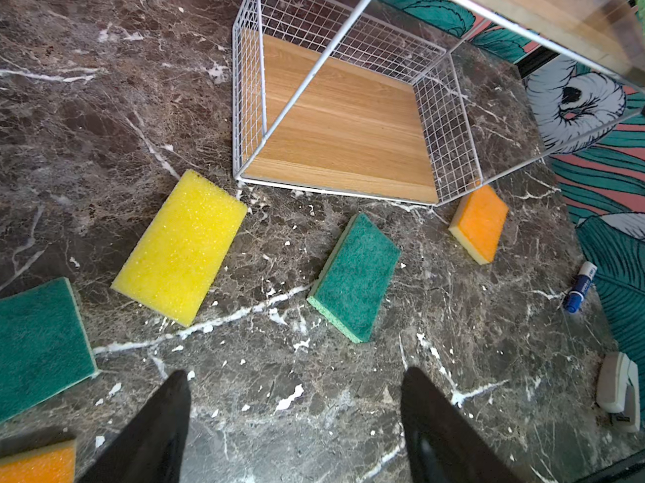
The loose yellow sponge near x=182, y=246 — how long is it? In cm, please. 11.4cm
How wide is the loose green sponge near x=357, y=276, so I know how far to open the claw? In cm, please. 7.7cm
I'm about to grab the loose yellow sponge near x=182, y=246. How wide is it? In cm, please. 6.9cm
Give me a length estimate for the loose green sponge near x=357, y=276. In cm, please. 11.8cm
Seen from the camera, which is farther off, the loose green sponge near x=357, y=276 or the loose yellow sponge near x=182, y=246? the loose green sponge
